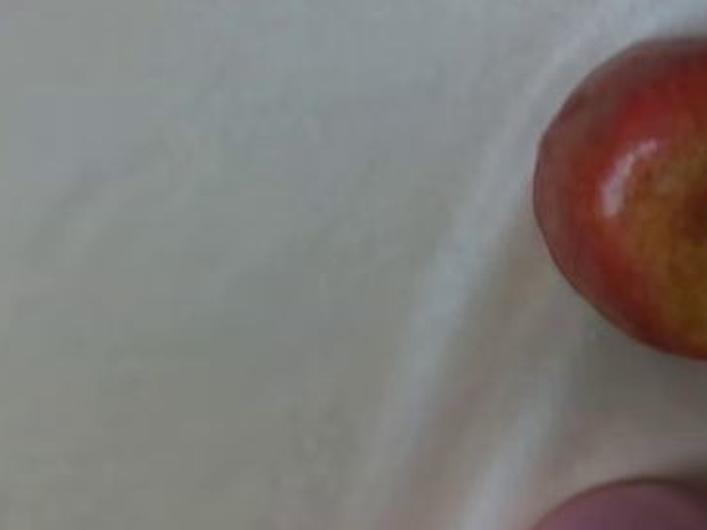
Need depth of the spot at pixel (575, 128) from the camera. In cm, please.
26.1
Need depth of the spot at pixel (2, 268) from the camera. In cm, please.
30.2
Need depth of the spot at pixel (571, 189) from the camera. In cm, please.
25.4
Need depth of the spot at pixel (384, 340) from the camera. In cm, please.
30.9
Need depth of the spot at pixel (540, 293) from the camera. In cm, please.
30.9
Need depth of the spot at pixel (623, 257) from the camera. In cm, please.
24.5
